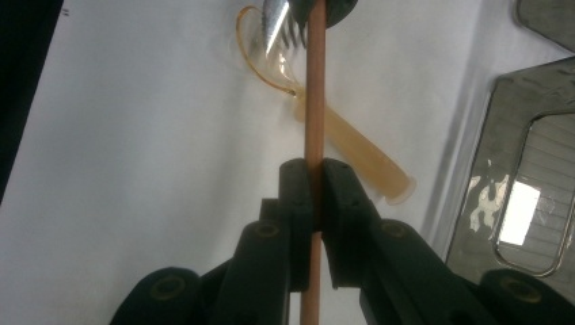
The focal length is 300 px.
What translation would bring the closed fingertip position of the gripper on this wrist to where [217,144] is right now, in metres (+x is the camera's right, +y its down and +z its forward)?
(-0.044, -0.016, 0.039)

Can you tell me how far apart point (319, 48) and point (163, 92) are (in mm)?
93

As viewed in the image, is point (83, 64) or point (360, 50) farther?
point (360, 50)

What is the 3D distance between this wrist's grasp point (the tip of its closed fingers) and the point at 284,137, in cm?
5.4

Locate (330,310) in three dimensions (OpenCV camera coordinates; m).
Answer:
(0.026, 0.089, 0.177)

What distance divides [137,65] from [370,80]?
124 mm

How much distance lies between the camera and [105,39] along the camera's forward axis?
13.5 centimetres

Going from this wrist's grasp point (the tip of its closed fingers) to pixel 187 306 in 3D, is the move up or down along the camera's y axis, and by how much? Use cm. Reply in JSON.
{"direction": "down", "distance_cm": 1.8}

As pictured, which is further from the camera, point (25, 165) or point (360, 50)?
point (360, 50)

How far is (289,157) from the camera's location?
0.16m

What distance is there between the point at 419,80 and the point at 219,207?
14.1 cm

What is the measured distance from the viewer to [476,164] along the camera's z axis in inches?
7.43

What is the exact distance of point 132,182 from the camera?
0.14 m

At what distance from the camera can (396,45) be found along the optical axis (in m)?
0.17

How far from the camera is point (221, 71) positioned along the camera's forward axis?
150mm

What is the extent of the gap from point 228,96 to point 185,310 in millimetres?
119

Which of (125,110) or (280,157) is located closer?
(125,110)

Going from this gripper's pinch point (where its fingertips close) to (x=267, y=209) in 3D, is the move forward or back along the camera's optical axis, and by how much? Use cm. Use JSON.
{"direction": "back", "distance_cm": 3.2}

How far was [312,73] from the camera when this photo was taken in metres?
0.08

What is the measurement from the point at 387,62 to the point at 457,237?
4.69 inches

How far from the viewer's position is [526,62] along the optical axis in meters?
0.20

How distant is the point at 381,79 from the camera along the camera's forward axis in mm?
174

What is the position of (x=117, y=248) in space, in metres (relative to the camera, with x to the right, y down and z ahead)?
(-0.083, 0.042, 0.143)

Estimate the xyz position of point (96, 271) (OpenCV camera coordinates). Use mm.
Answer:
(-92, 53, 142)

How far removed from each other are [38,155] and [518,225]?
23.9cm
